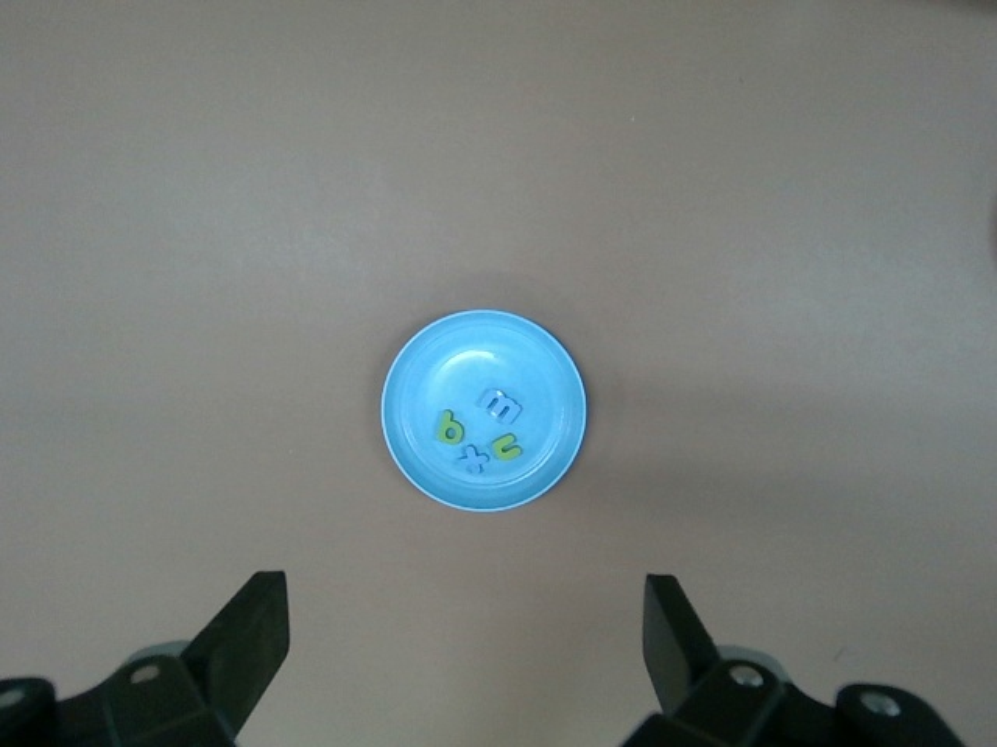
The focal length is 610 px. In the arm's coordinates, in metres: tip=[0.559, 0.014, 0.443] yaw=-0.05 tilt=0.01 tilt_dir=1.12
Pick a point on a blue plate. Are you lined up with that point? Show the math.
Blue plate: at (483, 403)
Where the gripper would land: (492, 407)
Error right in the image ≈ -0.008 m
Error up in the image ≈ 0.004 m
Image right, in the arm's axes = (cos(yaw), sin(yaw)) = (cos(-0.05), sin(-0.05)) = (0.999, -0.050)
Image up, in the arm's axes = (-sin(yaw), cos(yaw)) = (0.050, 0.999)
Move = error right × image right + error up × image up = -0.008 × (0.999, -0.050) + 0.004 × (0.050, 0.999) = (-0.008, 0.004) m
Goal = tip + move = (0.559, 0.014) + (-0.008, 0.004) = (0.551, 0.018) m
Length of the move = √((-0.008)² + 0.004²) = 0.009 m
Lined up (within 0.02 m)? 0.009 < 0.02, so yes
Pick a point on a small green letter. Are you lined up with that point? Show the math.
Small green letter: at (452, 431)
Where the gripper would land: (492, 407)
Error right in the image ≈ -0.041 m
Error up in the image ≈ -0.024 m
Image right, in the arm's axes = (cos(yaw), sin(yaw)) = (cos(-0.05), sin(-0.05)) = (0.999, -0.050)
Image up, in the arm's axes = (-sin(yaw), cos(yaw)) = (0.050, 0.999)
Move = error right × image right + error up × image up = -0.041 × (0.999, -0.050) + (-0.024) × (0.050, 0.999) = (-0.042, -0.022) m
Goal = tip + move = (0.559, 0.014) + (-0.042, -0.022) = (0.517, -0.008) m
Length of the move = √((-0.042)² + (-0.022)²) = 0.047 m
Lined up (within 0.02 m)? 0.047 ≥ 0.02, so no
